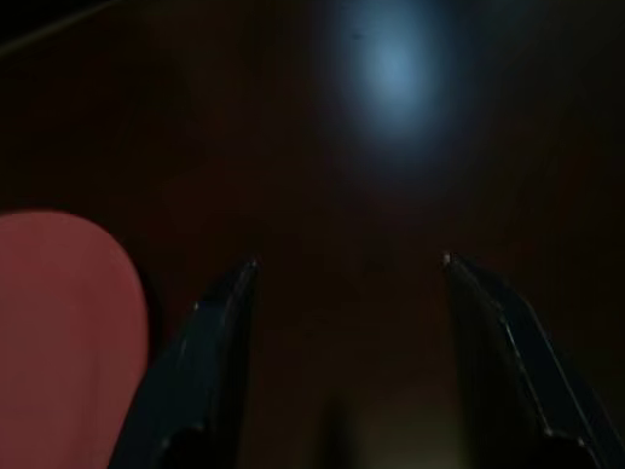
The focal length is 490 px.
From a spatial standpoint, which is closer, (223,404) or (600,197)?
(223,404)

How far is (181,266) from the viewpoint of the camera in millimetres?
218

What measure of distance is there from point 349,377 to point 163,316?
85 mm

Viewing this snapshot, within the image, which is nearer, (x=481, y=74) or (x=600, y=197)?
(x=600, y=197)

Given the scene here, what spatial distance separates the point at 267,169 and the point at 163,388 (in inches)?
7.11

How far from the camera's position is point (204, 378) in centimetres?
7.2

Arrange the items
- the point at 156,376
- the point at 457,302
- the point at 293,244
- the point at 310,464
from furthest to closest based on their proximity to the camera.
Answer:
the point at 293,244, the point at 310,464, the point at 457,302, the point at 156,376

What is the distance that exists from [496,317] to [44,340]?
0.205 meters

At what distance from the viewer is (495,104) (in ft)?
0.762

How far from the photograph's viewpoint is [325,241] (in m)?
0.207

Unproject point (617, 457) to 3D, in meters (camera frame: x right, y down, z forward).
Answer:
(0.038, 0.028, 0.063)

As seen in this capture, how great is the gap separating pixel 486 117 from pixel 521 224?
0.064 meters

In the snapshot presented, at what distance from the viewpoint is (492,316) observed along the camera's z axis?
8.3 centimetres

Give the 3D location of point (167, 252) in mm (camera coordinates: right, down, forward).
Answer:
(-67, 8, 226)

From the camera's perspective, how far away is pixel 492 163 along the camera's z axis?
0.689ft

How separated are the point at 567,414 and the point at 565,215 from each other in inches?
5.40

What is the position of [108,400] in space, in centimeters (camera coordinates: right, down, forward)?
(-7.5, 6.1, 18.0)

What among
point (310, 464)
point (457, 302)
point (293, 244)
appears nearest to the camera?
point (457, 302)

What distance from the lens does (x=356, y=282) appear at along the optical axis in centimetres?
19.0

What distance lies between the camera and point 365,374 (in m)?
0.168

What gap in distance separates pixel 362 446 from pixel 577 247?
103 mm

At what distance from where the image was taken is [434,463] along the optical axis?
149 mm

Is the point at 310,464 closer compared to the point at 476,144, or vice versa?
the point at 310,464
